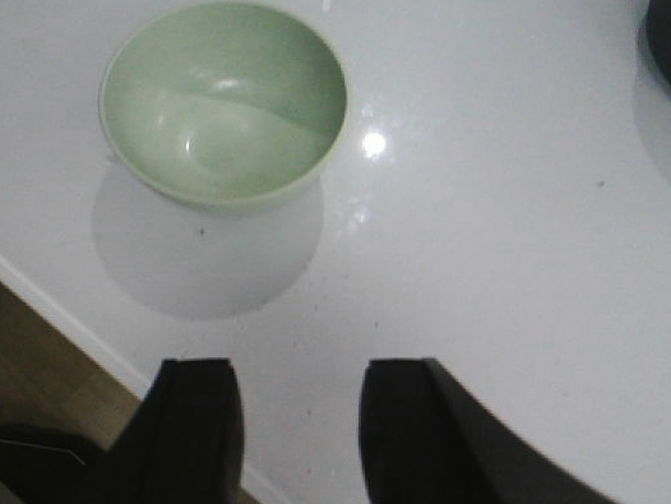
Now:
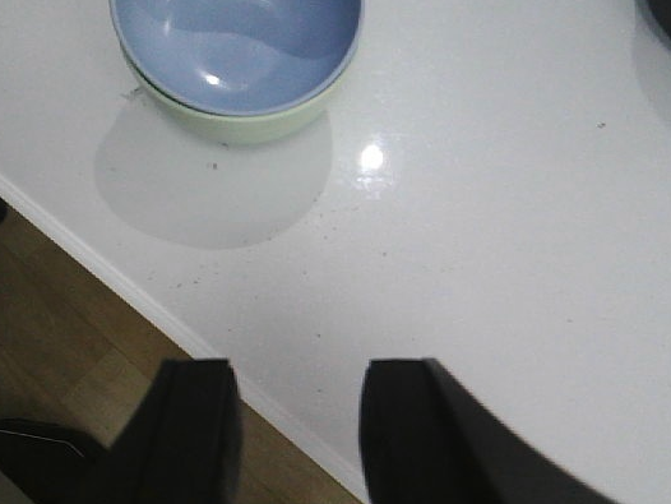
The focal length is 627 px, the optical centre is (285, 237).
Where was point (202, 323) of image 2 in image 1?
hidden
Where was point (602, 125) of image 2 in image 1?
[599, 187]
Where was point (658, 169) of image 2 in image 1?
[655, 234]
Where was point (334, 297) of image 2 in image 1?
[324, 375]
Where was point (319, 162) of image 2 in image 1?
[310, 229]
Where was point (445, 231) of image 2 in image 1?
[437, 303]
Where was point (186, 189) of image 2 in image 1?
[175, 259]
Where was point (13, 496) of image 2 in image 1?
out of view
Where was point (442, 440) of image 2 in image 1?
on the gripper
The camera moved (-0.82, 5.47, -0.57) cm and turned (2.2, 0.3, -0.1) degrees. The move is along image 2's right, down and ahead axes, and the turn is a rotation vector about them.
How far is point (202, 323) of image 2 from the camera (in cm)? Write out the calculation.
Same point in image 1: hidden, so can't triangulate
Depth ≈ 33.7 cm
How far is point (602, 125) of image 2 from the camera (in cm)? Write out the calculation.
Same point in image 1: (599, 187)
Lens distortion: small
Corrected for the turn = (599, 187) rotated by (-2.2, -0.3, 0.1) degrees = (594, 212)
Parallax in y = 212 − 125 = 87 px
Pixels from centre = 212 − 237 = -25 px
Depth = (focal length × move down − pixels from centre × move ahead) / parallax = (627 × 5.47 − (-25) × (-0.57)) / 87 = (3429.69 − 14.25) / 87 = 3415.44 / 87 = 39.3 cm
